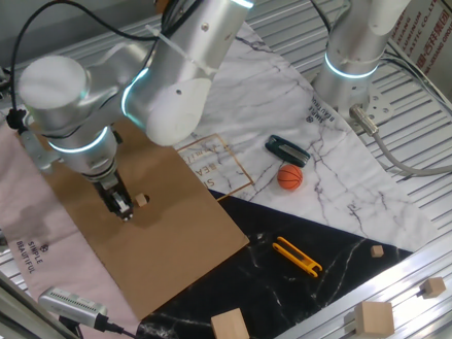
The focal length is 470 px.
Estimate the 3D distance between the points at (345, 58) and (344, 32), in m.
0.061
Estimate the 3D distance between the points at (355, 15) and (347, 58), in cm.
10.6
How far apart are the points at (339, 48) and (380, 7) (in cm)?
15.7
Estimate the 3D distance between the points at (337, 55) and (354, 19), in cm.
10.5
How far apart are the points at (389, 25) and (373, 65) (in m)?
0.117
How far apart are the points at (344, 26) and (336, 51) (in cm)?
6.5
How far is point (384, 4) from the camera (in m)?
0.883
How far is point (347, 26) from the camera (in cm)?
98.5
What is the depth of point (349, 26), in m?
0.981
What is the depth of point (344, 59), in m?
1.045
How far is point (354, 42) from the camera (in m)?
0.997
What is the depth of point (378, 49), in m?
1.020
